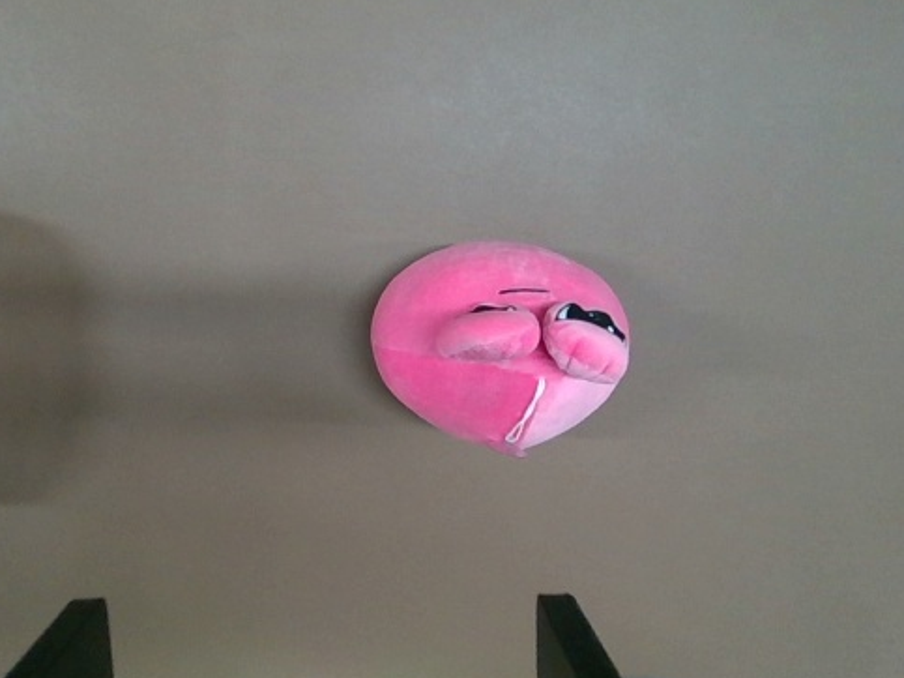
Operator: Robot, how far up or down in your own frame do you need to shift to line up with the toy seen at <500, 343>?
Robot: 31 millimetres up
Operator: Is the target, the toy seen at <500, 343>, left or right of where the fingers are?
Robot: right
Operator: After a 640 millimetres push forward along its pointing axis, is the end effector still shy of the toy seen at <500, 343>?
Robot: no
